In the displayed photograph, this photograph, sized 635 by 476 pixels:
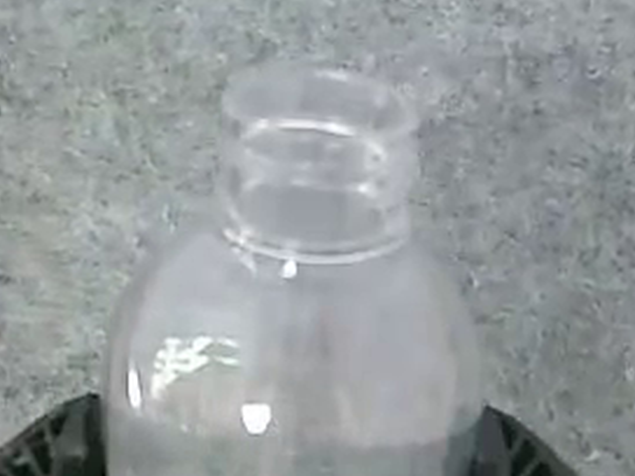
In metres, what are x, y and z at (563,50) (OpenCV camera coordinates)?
(0.063, -0.048, 0.273)

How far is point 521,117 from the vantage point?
0.264 metres

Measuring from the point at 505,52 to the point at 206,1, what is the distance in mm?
78

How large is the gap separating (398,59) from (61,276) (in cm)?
10.1

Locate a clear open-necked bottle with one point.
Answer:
(283, 386)

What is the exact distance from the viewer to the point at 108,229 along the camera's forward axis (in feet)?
0.817

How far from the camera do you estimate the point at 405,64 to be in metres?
0.269

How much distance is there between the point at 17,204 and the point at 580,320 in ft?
0.444

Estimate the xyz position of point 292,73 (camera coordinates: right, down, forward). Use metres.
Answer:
(-0.006, -0.042, 0.267)

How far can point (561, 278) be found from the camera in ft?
0.811

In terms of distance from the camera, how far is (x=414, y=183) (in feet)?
0.840

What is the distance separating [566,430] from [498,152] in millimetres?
70

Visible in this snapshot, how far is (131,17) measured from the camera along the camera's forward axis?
27.4 centimetres

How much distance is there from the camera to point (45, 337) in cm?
23.8

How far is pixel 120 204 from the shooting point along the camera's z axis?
0.826 feet
